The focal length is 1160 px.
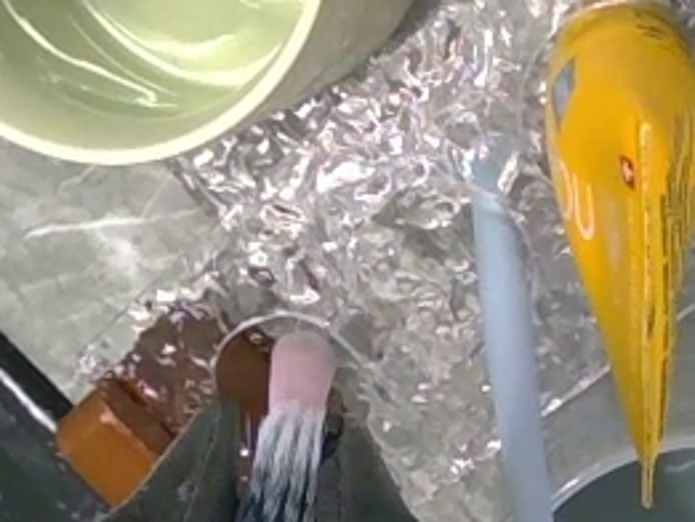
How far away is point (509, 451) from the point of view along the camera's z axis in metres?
0.181

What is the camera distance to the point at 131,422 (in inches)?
9.89

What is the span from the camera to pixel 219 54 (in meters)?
0.282

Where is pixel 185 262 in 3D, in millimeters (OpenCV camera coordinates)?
(-45, 0, 320)

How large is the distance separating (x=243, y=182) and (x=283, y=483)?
19.5cm

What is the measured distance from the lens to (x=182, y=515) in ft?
0.334

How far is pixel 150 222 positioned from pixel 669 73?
0.611 ft

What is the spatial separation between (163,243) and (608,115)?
0.195 metres

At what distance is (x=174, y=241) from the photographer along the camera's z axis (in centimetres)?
31.9

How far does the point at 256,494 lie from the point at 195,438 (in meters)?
0.017

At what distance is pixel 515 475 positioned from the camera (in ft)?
0.581

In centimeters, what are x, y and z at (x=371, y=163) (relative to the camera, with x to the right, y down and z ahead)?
(0.4, -1.9, 22.8)

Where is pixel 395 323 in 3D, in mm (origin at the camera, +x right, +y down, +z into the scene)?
(12, 16, 299)

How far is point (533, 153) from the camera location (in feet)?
0.725

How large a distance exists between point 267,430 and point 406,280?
0.163 metres

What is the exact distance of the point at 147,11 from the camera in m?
0.290

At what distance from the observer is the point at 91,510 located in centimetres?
35.8
